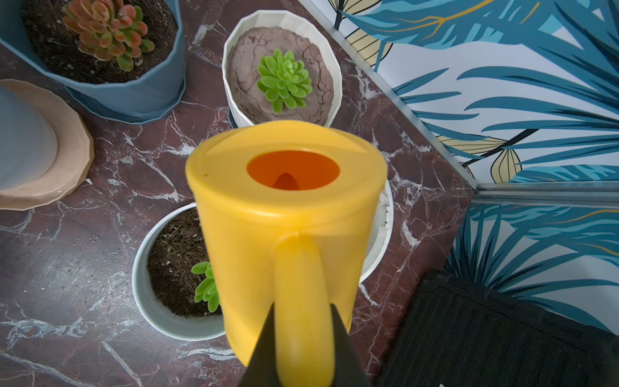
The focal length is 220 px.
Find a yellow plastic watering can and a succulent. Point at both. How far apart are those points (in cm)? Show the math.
Yellow plastic watering can: pixel (308, 206), depth: about 7.1 cm
Succulent: pixel (284, 84), depth: about 24.2 cm
Offset across the image: about 11.7 cm
Depth offset = 24.2 - 7.1 = 17.1 cm
Total distance = sqrt(offset across the image^2 + depth offset^2) = sqrt(11.7^2 + 17.1^2) = 20.7 cm
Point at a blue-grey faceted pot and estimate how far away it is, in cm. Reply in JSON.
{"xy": [138, 101], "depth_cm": 23.0}
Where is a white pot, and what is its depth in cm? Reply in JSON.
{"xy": [282, 19], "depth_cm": 24.6}
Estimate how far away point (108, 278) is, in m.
0.287
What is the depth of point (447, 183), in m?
0.510
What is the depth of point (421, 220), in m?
0.482
